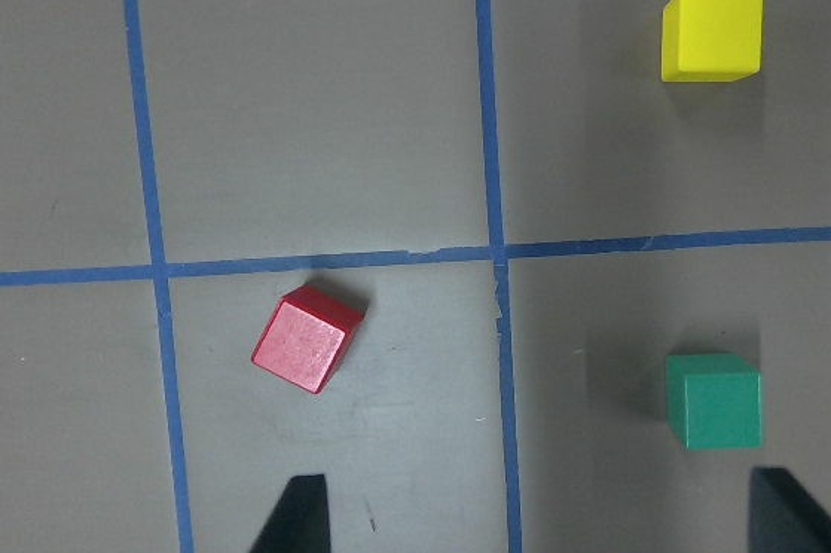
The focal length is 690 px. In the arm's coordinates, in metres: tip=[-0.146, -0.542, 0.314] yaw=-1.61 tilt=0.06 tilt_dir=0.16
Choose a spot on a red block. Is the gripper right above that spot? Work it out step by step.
Red block: pixel (308, 333)
Where the gripper would land: (507, 295)
Offset right in the picture ~ -0.128 m
Offset up in the picture ~ -0.015 m
Picture right, in the arm's axes = (cos(yaw), sin(yaw)) = (cos(-1.61), sin(-1.61)) = (-0.039, -0.999)
Picture up, in the arm's axes = (-sin(yaw), cos(yaw)) = (0.999, -0.039)
Move = offset right * picture right + offset up * picture up = -0.128 * (-0.039, -0.999) + (-0.015) * (0.999, -0.039) = (-0.010, 0.128) m
Target = tip + move = (-0.146, -0.542) + (-0.010, 0.128) = (-0.156, -0.414) m
Distance to move = sqrt((-0.010)**2 + 0.128**2) = 0.128 m
Lined up (within 0.02 m)? 0.128 >= 0.02, so no
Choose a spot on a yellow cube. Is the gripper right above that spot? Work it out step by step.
Yellow cube: pixel (711, 39)
Where the gripper would land: (507, 295)
Offset right in the picture ~ 0.127 m
Offset up in the picture ~ 0.160 m
Picture right, in the arm's axes = (cos(yaw), sin(yaw)) = (cos(-1.61), sin(-1.61)) = (-0.039, -0.999)
Picture up, in the arm's axes = (-sin(yaw), cos(yaw)) = (0.999, -0.039)
Move = offset right * picture right + offset up * picture up = 0.127 * (-0.039, -0.999) + 0.160 * (0.999, -0.039) = (0.155, -0.133) m
Target = tip + move = (-0.146, -0.542) + (0.155, -0.133) = (0.009, -0.675) m
Distance to move = sqrt(0.155**2 + (-0.133)**2) = 0.204 m
Lined up (within 0.02 m)? 0.204 >= 0.02, so no
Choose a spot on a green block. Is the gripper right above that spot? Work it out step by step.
Green block: pixel (711, 388)
Where the gripper would land: (507, 295)
Offset right in the picture ~ 0.126 m
Offset up in the picture ~ -0.055 m
Picture right, in the arm's axes = (cos(yaw), sin(yaw)) = (cos(-1.61), sin(-1.61)) = (-0.039, -0.999)
Picture up, in the arm's axes = (-sin(yaw), cos(yaw)) = (0.999, -0.039)
Move = offset right * picture right + offset up * picture up = 0.126 * (-0.039, -0.999) + (-0.055) * (0.999, -0.039) = (-0.060, -0.124) m
Target = tip + move = (-0.146, -0.542) + (-0.060, -0.124) = (-0.206, -0.666) m
Distance to move = sqrt((-0.060)**2 + (-0.124)**2) = 0.138 m
Lined up (within 0.02 m)? 0.138 >= 0.02, so no
